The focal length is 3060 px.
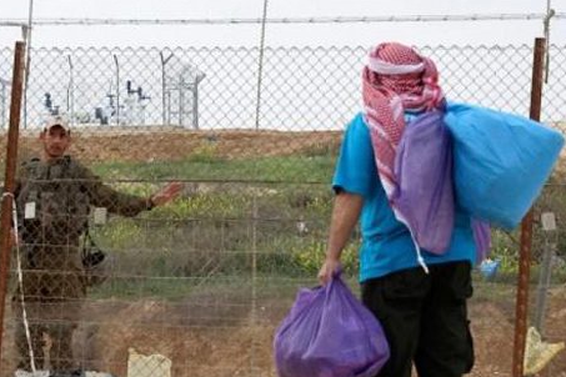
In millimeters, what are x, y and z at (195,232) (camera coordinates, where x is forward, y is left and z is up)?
(17589, 503, -255)

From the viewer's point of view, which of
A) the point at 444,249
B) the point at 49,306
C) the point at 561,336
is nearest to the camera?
the point at 444,249

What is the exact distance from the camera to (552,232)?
55.2 feet

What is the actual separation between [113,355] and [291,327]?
8.21 metres

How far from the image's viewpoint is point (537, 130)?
443 inches

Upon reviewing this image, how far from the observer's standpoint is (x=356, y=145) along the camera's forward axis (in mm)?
11365

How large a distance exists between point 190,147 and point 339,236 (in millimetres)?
11148

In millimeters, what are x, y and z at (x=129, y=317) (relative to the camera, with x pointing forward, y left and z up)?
(18907, 950, -799)

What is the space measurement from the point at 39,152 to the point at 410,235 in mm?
11857

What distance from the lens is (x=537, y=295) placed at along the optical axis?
58.4 feet

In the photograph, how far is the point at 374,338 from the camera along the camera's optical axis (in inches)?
440

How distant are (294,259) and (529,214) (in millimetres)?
3275

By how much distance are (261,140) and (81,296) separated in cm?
312

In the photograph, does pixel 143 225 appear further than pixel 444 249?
Yes

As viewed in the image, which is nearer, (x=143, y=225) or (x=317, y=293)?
(x=317, y=293)

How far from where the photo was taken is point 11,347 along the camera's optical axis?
18.0m

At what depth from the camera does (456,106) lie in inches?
456

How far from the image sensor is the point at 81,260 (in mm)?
17379

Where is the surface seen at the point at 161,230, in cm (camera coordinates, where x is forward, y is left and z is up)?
(1804, 71, -25)

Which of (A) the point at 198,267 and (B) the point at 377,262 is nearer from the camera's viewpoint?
(B) the point at 377,262

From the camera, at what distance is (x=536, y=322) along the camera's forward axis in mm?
17596

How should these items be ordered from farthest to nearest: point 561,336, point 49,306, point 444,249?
point 561,336, point 49,306, point 444,249

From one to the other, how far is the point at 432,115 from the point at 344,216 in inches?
19.8
